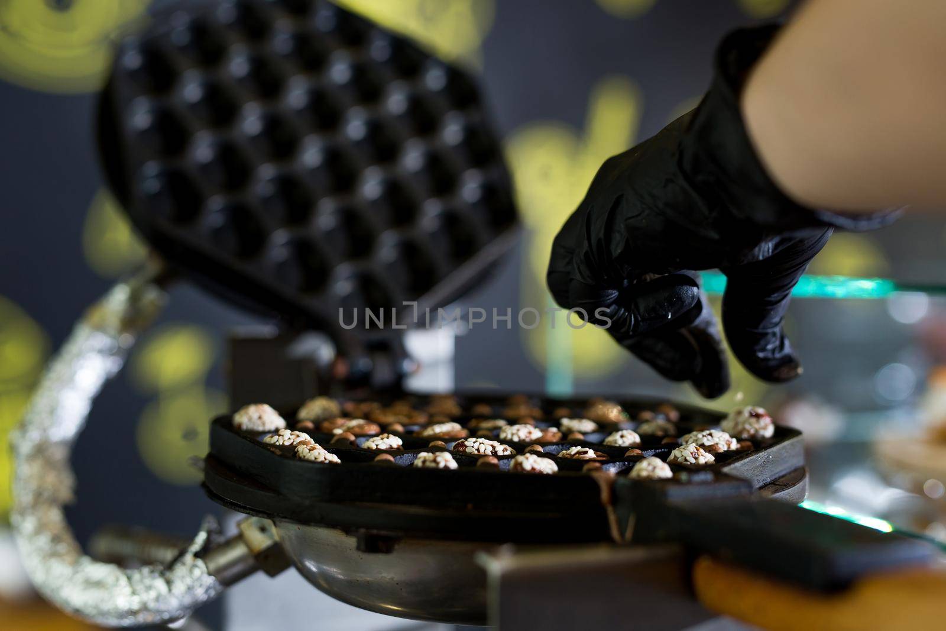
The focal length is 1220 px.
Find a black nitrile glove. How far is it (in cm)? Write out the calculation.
Position in the image: (690, 233)
Endpoints: (664, 375), (744, 29)
Apparent span = √((744 − 664)² + (375 − 29)²) = 355 px
Real span ≈ 12.7 cm
Depth = focal length × real span ÷ apparent span = 1220 × 12.7 ÷ 355 = 43.6 cm
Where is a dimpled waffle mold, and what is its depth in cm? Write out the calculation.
Position in the image: (494, 476)
Endpoints: (210, 471), (802, 457)
Apparent span = √((802 − 210)² + (471 − 457)²) = 592 px
Real span ≈ 19.4 cm
Depth = focal length × real span ÷ apparent span = 1220 × 19.4 ÷ 592 = 40.0 cm
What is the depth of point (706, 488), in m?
0.370
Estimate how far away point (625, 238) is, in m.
0.432
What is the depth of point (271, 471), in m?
0.415
